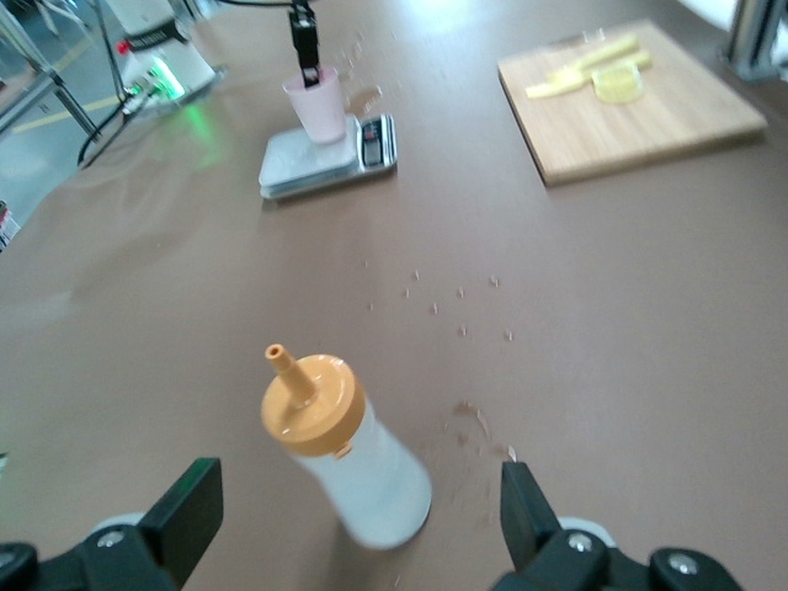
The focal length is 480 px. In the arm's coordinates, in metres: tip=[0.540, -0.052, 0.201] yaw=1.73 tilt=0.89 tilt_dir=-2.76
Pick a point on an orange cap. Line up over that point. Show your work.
Orange cap: at (315, 399)
Spot straight below the gripper: (464, 590)
Offset right in the image ≈ -0.043 m
Offset up in the image ≈ 0.061 m
Image right, in the arm's axes = (cos(yaw), sin(yaw)) = (cos(1.73), sin(1.73)) = (-0.159, 0.987)
Image up, in the arm's axes = (-sin(yaw), cos(yaw)) = (-0.987, -0.159)
Move = offset right × image right + offset up × image up = -0.043 × (-0.159, 0.987) + 0.061 × (-0.987, -0.159) = (-0.053, -0.052) m
Goal = tip + move = (0.540, -0.052) + (-0.053, -0.052) = (0.487, -0.104) m
Length of the move = √((-0.053)² + (-0.052)²) = 0.074 m
Lined up before moving (within 0.02 m)? 0.074 ≥ 0.02, so no
